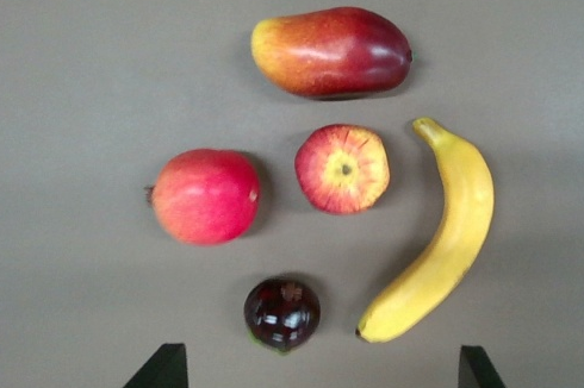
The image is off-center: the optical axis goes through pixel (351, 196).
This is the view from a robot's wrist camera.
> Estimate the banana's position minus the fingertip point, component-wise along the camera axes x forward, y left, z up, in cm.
[20.7, -7.9, 2.8]
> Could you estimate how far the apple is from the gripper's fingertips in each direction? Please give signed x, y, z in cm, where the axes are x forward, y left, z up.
[16.9, -0.4, 8.3]
